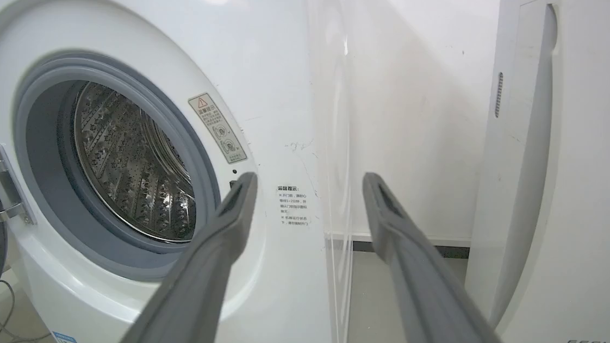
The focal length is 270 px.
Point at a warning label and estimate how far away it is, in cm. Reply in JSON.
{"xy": [200, 103], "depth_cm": 28.6}
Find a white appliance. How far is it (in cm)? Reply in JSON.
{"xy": [560, 264], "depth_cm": 40.5}
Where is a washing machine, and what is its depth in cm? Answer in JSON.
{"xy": [135, 89], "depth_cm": 29.7}
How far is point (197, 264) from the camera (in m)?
0.07
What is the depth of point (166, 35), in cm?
25.2
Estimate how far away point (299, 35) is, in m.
0.22
